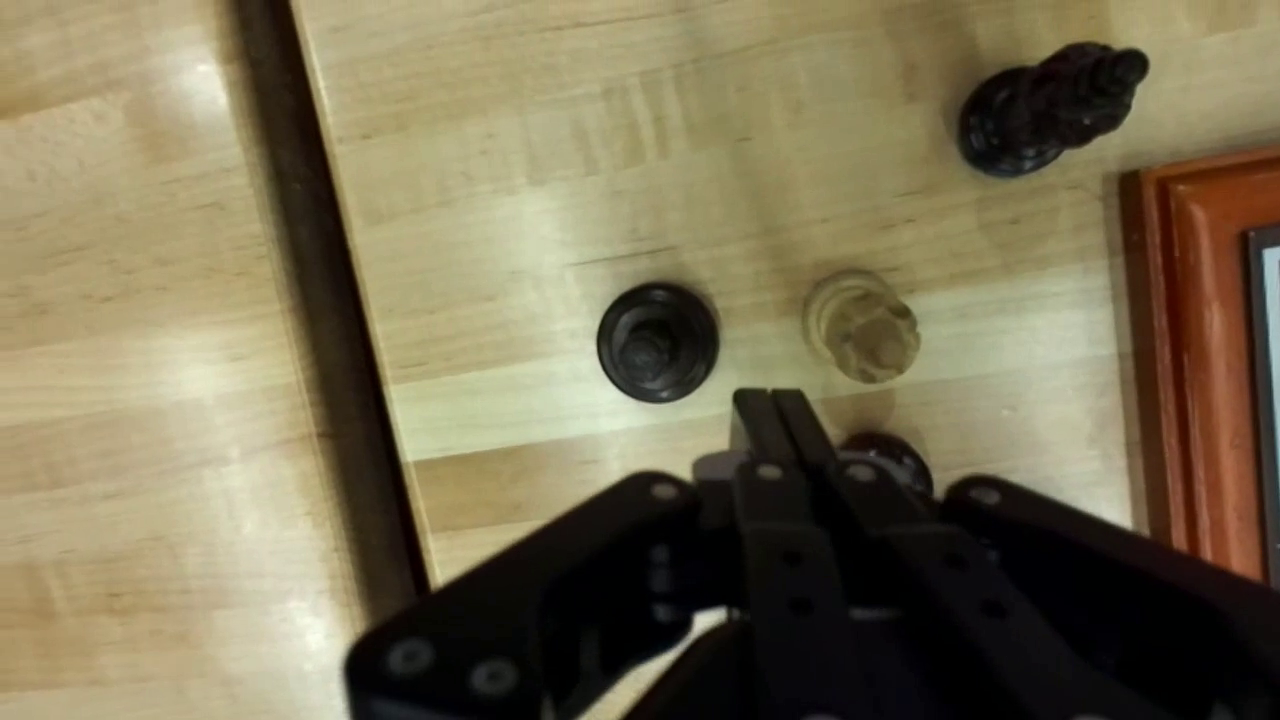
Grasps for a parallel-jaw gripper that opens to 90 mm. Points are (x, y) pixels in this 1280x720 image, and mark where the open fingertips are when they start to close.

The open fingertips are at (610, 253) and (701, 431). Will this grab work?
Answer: Yes

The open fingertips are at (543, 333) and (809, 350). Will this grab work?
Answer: No

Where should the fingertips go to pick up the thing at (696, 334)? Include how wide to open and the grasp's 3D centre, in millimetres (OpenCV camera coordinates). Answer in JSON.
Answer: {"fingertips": [[590, 273], [728, 407]], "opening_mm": 58, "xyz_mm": [6, -6, 221]}

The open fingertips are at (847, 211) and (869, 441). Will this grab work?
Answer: Yes

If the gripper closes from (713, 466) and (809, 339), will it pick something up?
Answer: No

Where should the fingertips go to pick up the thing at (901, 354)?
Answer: [[796, 384], [914, 258]]

